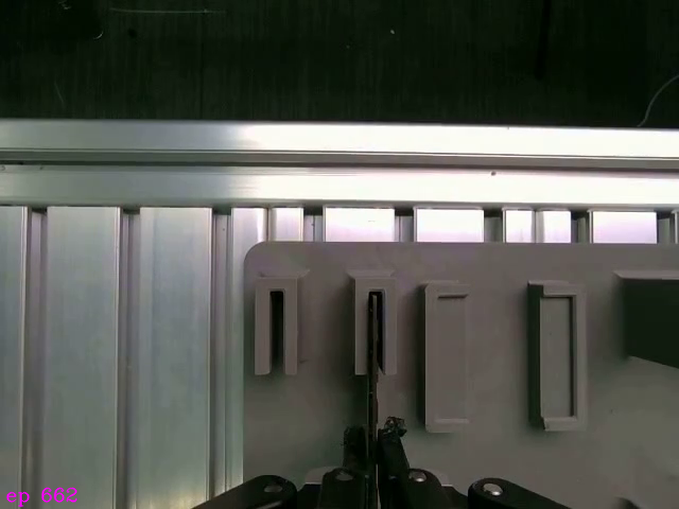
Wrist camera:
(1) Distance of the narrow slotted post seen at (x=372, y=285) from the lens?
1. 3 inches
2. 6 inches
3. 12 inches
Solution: 2. 6 inches
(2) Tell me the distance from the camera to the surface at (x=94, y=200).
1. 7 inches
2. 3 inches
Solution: 1. 7 inches
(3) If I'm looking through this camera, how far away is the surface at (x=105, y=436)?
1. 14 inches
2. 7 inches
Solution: 2. 7 inches
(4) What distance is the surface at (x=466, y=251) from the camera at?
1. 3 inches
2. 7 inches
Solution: 2. 7 inches
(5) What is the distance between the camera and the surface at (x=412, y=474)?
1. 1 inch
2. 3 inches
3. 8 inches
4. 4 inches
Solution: 4. 4 inches
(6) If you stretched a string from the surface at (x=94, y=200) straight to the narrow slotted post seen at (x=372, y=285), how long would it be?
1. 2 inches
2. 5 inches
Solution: 2. 5 inches
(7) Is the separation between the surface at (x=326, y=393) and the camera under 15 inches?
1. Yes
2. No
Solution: 1. Yes
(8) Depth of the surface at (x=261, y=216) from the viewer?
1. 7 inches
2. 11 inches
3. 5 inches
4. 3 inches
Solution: 1. 7 inches
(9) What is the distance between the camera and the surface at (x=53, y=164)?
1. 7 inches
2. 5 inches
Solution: 1. 7 inches
